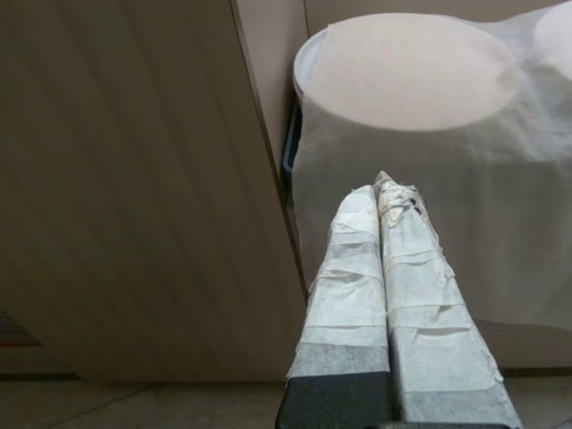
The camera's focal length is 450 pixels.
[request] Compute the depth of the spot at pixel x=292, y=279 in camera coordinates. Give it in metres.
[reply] Close to 0.531 metres.
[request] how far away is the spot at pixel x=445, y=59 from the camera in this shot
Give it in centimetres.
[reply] About 47.7 centimetres from the camera.
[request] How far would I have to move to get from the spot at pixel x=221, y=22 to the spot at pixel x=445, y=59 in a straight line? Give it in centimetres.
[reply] My estimate is 27.0 centimetres.
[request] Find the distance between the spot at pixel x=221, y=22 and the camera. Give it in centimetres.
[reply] 32.5 centimetres.
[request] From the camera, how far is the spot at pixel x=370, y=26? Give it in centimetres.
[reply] About 54.3 centimetres.
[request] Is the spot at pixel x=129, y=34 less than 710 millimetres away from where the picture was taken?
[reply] Yes
